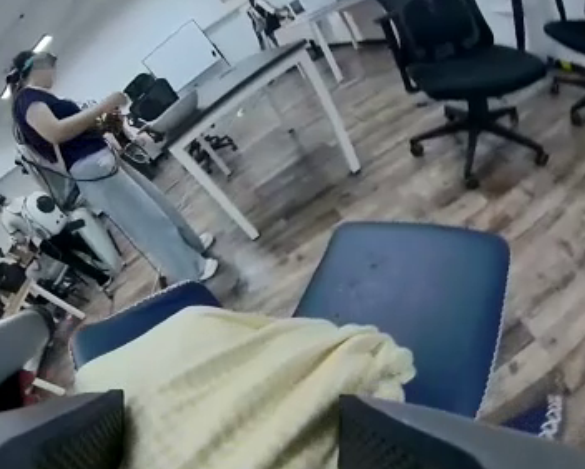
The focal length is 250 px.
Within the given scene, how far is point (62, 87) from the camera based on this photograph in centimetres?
291.4

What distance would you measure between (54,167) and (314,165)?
1.49 meters

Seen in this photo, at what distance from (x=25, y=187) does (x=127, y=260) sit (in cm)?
333.4

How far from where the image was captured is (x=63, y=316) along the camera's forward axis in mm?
2255

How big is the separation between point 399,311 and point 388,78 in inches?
90.80

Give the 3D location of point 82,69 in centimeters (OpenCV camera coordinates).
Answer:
(-325.9, -299.1, 295.7)

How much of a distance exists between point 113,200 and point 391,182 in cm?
134.8

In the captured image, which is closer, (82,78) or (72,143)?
(72,143)

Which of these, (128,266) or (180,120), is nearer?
(180,120)

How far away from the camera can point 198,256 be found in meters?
1.38

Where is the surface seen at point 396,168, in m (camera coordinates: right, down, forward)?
(0.541, -0.342, 1.317)

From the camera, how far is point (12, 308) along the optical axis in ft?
4.26

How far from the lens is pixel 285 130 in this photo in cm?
233.8

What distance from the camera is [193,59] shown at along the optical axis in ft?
12.20

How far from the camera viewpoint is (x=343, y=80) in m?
2.52

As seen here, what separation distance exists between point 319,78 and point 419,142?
584 millimetres

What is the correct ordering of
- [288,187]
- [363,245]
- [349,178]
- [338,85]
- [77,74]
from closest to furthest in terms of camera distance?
[363,245] → [349,178] → [288,187] → [338,85] → [77,74]

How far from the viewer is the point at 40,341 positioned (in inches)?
3.22

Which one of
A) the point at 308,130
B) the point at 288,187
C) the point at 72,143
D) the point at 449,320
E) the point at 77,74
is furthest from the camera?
the point at 77,74

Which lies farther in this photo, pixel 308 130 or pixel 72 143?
pixel 308 130

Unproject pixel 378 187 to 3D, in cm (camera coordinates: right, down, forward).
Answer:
(43.1, -23.9, 129.1)

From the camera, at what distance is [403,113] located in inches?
64.00

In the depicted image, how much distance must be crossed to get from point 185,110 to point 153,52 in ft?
12.53
